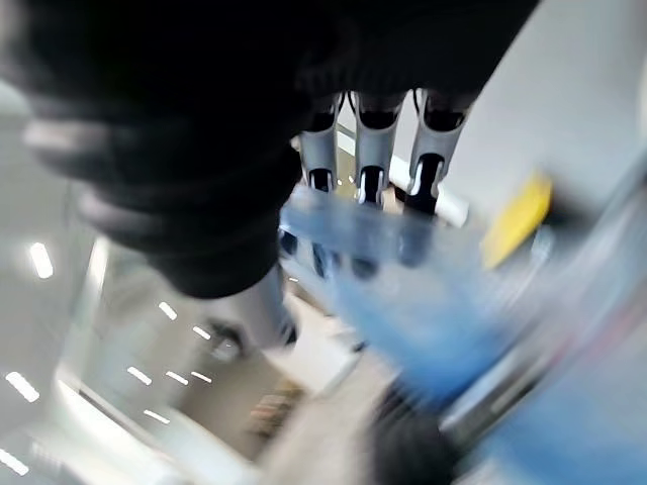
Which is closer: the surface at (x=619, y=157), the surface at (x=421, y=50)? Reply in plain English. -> The nearer one is the surface at (x=421, y=50).
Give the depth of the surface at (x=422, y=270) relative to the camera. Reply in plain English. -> 0.242m from the camera.
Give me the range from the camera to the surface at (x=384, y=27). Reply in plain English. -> Estimated at 0.065m.
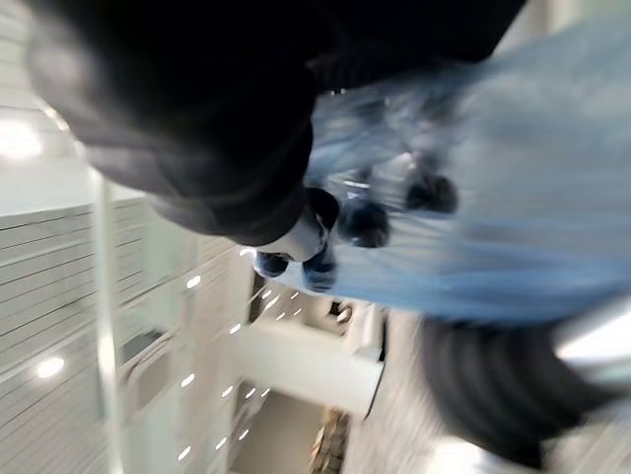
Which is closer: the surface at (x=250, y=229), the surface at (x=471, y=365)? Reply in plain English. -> The nearer one is the surface at (x=250, y=229).
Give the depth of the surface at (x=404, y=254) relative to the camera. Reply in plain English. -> 0.135m from the camera.
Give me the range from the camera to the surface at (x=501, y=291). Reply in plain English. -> Estimated at 0.116m.
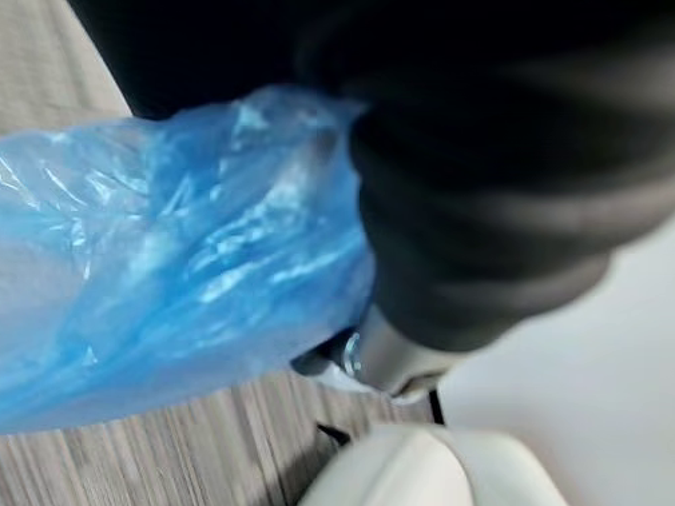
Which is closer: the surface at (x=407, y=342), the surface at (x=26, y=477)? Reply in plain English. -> The nearer one is the surface at (x=407, y=342).
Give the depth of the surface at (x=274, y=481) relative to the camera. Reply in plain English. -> 0.839m from the camera.
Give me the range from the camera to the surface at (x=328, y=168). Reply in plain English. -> Estimated at 0.100m.
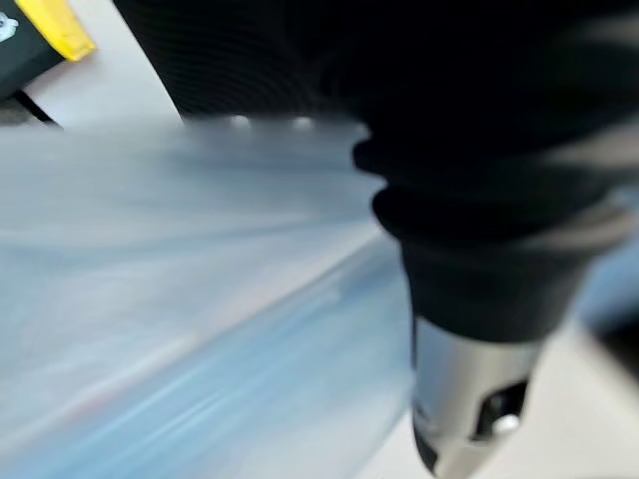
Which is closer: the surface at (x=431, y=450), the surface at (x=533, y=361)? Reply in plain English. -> The nearer one is the surface at (x=533, y=361).
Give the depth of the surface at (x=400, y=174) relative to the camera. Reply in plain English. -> 0.079m from the camera.
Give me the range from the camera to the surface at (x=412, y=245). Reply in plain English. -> Estimated at 0.086m.
